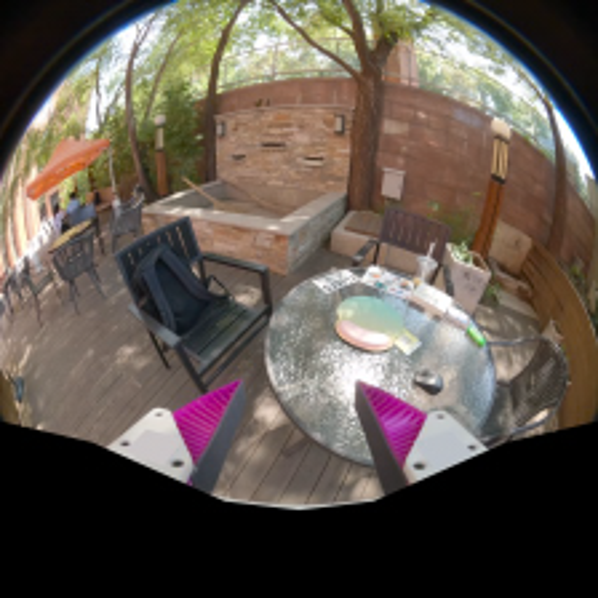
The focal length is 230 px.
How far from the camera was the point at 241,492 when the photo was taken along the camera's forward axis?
809mm

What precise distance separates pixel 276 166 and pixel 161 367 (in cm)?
342.6

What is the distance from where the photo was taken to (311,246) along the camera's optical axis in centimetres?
249.8

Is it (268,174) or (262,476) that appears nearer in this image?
(262,476)

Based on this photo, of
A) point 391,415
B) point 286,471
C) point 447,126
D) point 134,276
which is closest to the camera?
point 391,415

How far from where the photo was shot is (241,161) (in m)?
3.607

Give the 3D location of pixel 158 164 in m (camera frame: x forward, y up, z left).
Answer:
(3.121, 2.437, 2.555)

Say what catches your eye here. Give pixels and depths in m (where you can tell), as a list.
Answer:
- brick wall (401,148): 2.668 m
- raised square stone basin (241,214)
- orange umbrella (68,166)
- black chair (188,294): 1.087 m
- round glass table (335,388)

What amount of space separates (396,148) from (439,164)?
69.2cm

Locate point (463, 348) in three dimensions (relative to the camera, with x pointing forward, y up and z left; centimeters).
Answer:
(62.9, -16.9, -55.1)

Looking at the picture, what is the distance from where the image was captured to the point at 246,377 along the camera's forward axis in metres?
1.371

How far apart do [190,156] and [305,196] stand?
7.562 feet

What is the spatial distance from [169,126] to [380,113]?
3.516 meters

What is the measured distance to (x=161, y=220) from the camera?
258.9 centimetres

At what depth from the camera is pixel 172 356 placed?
1.442 m

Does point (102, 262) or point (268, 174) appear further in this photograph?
point (268, 174)

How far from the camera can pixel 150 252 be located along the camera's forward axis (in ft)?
3.146

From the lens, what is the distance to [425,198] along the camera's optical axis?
2.967 m
